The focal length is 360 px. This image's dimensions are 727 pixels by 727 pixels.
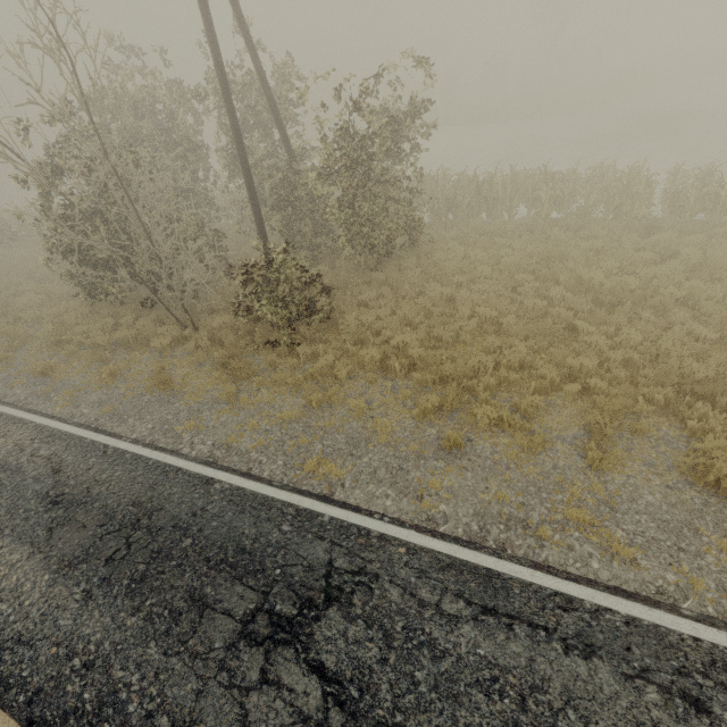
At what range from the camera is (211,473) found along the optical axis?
6.80 m

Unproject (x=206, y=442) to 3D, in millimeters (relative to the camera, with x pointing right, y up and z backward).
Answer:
(-3305, -1659, -7637)

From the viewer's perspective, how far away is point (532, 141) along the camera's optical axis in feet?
92.1

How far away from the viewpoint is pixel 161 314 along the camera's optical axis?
40.3ft

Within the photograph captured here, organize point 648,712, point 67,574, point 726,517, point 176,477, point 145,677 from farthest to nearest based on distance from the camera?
point 176,477 → point 67,574 → point 726,517 → point 145,677 → point 648,712

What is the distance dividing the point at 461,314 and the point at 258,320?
18.5 ft

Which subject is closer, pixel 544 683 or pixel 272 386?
pixel 544 683

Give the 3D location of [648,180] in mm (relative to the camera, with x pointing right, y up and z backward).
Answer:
(10354, 6675, -13227)

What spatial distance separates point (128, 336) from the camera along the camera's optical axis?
1073 cm

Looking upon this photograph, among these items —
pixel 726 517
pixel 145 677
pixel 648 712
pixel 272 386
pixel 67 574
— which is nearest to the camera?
pixel 648 712

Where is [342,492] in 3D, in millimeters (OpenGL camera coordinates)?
(-362, -2220, -6258)

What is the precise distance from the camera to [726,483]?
528 cm

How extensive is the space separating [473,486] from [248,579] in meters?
3.71

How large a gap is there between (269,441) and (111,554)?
9.90ft

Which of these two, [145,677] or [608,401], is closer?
[145,677]

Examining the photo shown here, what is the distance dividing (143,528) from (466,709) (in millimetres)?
5271

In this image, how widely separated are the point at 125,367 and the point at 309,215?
7.53 metres

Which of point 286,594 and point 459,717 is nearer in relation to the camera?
point 459,717

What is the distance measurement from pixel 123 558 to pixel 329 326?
273 inches

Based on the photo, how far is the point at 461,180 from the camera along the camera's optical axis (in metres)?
17.1

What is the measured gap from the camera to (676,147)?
70.1 feet

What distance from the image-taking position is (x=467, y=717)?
12.4 feet
